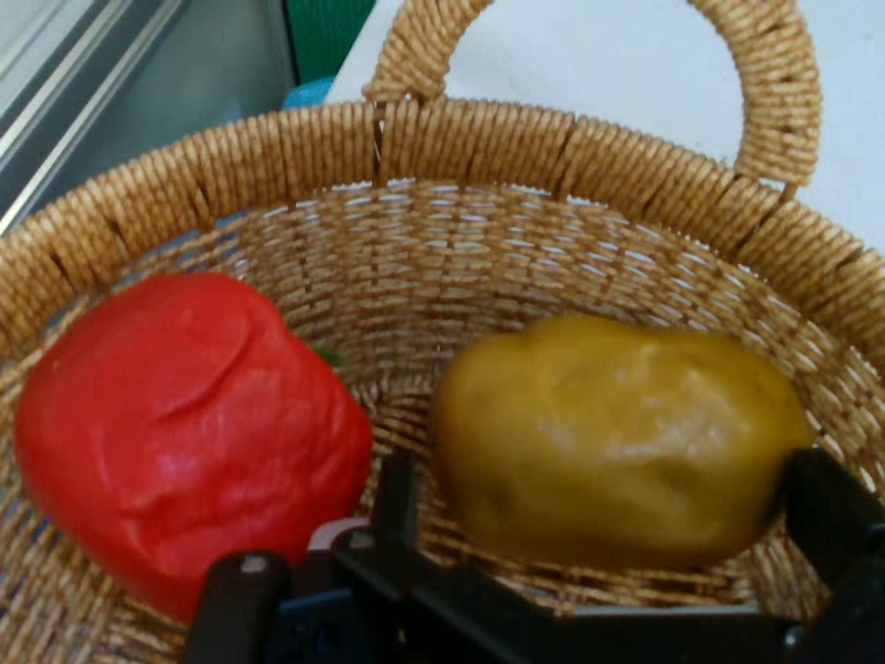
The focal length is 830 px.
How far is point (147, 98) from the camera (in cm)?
47.6
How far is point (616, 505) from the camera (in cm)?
18.3
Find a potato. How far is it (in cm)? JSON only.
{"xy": [617, 439], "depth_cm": 18.3}
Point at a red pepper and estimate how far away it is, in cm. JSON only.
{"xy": [187, 430], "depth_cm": 16.7}
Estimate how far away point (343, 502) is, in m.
0.19
